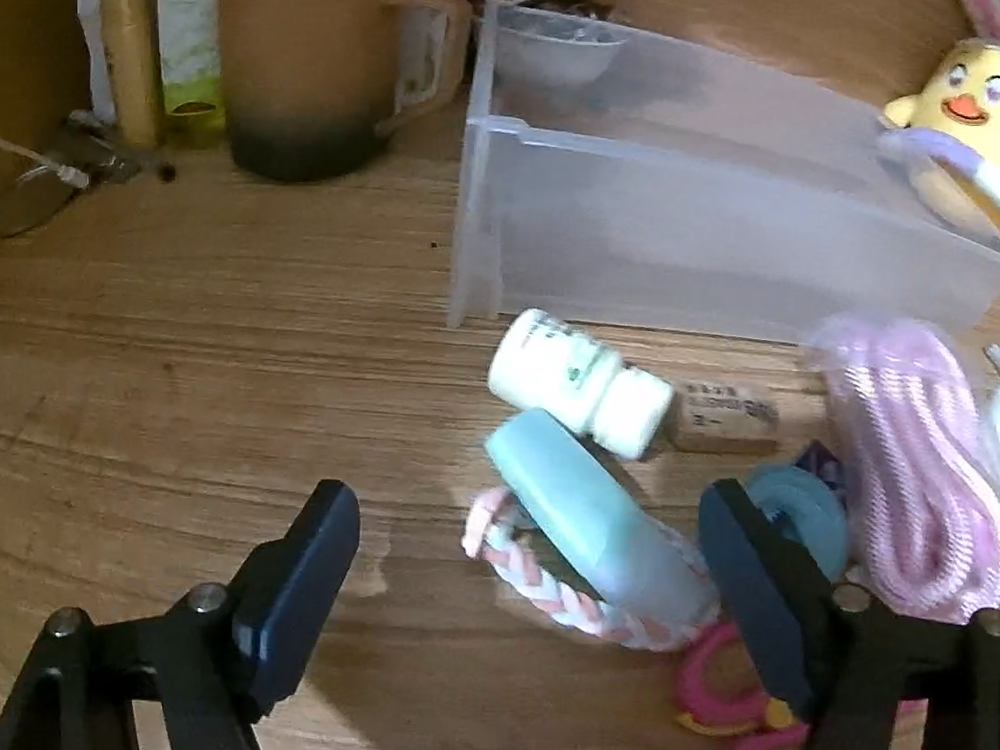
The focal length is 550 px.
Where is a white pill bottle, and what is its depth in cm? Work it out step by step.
Pixel: (552, 367)
Opposite edges: (501, 344), (659, 425)
Size in pixels = sqrt((659 - 501)^2 + (425 - 344)^2) = 178 px
True size: about 5.1 cm
Distance = focal length * true size / size in pixels = 550 * 5.1 / 178 = 15.8 cm
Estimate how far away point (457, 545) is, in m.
0.139
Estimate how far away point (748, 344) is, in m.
0.214
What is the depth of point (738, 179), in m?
0.152
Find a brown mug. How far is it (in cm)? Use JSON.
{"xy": [310, 2], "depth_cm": 17.0}
